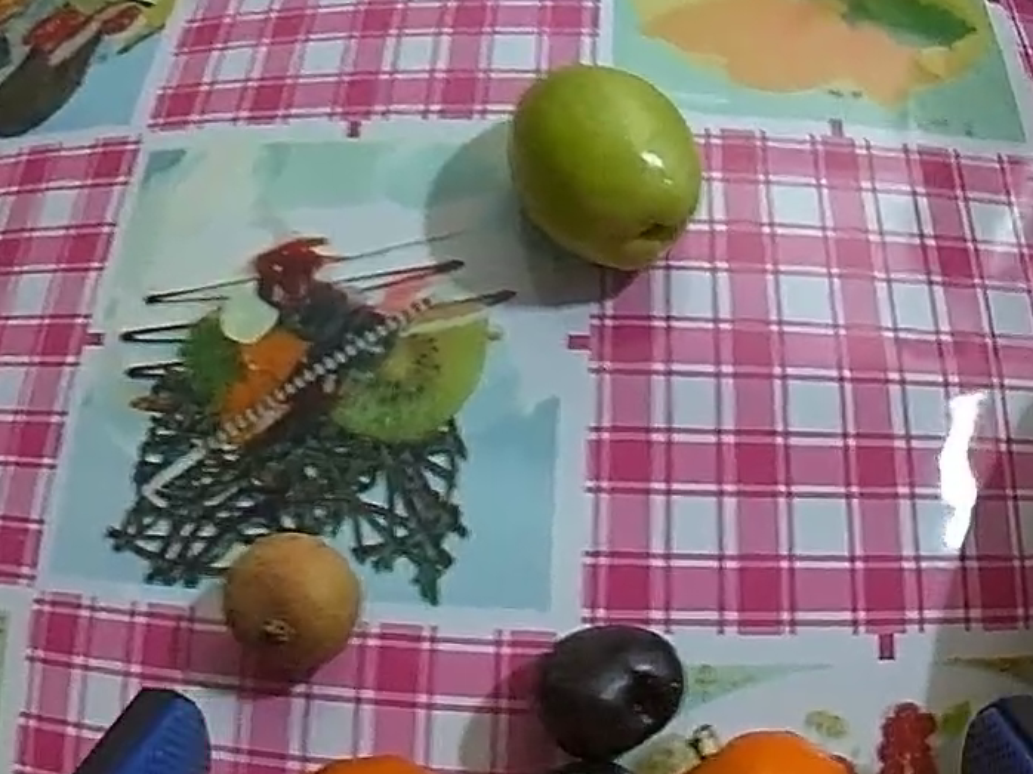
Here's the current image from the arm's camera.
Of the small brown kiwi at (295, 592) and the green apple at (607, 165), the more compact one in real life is the small brown kiwi.
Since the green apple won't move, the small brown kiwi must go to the right in the image to meet it.
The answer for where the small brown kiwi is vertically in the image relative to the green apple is down.
